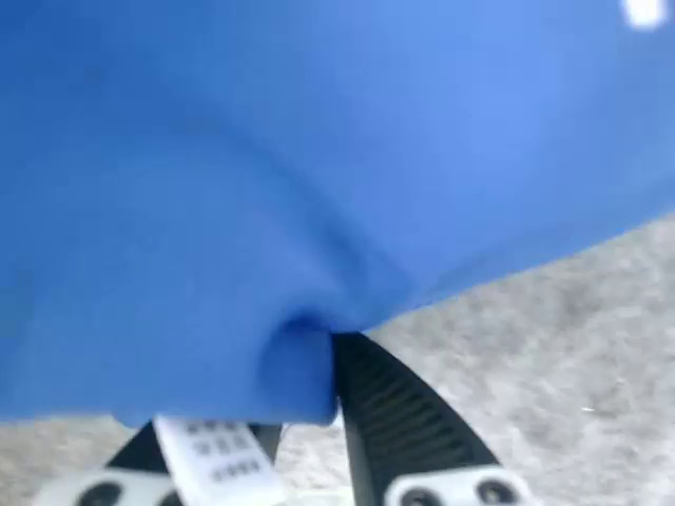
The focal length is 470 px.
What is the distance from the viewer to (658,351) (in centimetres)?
13.9

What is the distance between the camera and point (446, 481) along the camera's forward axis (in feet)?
0.250

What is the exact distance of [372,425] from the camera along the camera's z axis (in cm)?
9.4

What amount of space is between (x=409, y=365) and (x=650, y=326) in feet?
0.226

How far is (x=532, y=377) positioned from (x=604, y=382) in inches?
0.87

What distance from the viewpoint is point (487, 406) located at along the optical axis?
0.492 feet

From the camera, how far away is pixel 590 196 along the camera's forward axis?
0.114 metres

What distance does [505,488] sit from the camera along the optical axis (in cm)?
7.6

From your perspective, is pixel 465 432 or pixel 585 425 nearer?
pixel 465 432

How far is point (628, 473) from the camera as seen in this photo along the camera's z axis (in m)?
0.163

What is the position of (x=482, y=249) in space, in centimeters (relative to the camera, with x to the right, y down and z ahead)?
(3.4, -0.1, 12.0)

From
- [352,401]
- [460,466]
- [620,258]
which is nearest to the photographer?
[460,466]

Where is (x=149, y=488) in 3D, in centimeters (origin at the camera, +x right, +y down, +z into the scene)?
(-3.1, 3.6, 7.3)

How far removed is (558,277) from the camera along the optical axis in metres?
0.129

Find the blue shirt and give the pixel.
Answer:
(317, 190)

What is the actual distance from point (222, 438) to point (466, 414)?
8.9 cm

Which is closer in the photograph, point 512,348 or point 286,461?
point 512,348

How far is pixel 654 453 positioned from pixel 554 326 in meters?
0.067
